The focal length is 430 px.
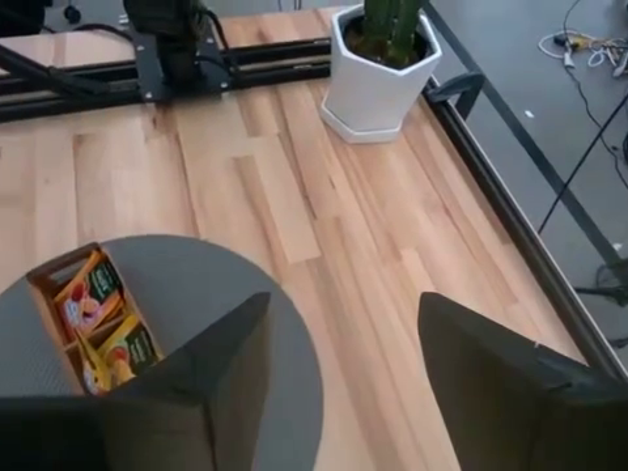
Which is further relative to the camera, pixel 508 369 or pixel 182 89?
pixel 182 89

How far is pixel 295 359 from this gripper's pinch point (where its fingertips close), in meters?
0.356

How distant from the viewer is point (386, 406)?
0.435 meters

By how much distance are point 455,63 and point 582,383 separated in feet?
7.625

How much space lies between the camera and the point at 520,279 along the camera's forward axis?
529 mm

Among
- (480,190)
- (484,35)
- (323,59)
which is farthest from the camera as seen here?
(484,35)

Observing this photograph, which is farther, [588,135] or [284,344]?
[588,135]

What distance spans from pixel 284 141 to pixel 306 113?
0.068m

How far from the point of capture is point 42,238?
0.489 metres

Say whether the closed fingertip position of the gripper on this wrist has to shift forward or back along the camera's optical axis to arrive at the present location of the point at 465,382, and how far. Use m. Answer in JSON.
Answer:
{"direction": "back", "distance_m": 0.027}

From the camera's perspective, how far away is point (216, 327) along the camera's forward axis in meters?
0.081

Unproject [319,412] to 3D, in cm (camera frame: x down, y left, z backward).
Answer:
(17.7, -0.6, -42.1)

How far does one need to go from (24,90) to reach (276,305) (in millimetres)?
471

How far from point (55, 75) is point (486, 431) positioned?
2.100ft

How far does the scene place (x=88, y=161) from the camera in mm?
551

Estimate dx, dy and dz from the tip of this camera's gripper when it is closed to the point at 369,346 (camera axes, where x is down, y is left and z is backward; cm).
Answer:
(10.2, -5.1, -35.6)

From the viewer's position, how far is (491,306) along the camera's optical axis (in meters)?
0.506

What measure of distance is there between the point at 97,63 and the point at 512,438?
0.744 m

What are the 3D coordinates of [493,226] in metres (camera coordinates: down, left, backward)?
(-0.011, -0.240, -0.567)

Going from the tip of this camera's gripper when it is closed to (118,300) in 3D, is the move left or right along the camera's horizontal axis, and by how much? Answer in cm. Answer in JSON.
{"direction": "left", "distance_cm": 19.2}

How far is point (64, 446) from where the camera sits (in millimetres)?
35

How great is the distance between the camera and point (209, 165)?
0.568 meters

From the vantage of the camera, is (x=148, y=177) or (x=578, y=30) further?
(x=578, y=30)

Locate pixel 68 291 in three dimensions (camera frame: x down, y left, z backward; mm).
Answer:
(56, 246, -420)

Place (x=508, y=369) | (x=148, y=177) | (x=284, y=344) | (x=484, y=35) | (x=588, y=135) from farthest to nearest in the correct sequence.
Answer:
(x=484, y=35), (x=588, y=135), (x=148, y=177), (x=284, y=344), (x=508, y=369)

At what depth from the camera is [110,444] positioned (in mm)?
35

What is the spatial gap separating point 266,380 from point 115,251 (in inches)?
17.66
